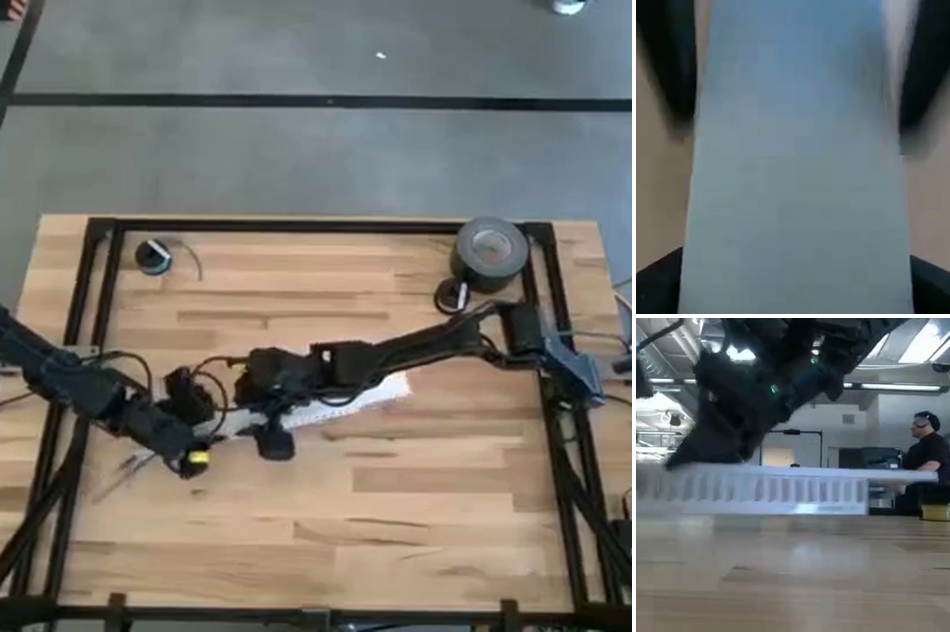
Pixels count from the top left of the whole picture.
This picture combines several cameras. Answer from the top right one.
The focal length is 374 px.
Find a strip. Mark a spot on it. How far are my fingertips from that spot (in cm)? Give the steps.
Where the fingertips would meet: at (776, 266), depth ≈ 11.0 cm
Strip: at (792, 221), depth ≈ 8.2 cm
Forward = object depth - fingertip depth = 8.2 - 11.0 = -2.8 cm
Right of the fingertips ≈ 0.1 cm
Down from the fingertips ≈ -1.5 cm
Total distance = sqrt(forward^2 + right^2 + down^2) = sqrt((-2.8)^2 + 0.1^2 + (-1.5)^2) = 3.2 cm
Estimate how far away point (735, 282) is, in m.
0.08
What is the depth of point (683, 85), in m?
0.09
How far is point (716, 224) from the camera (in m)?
0.08
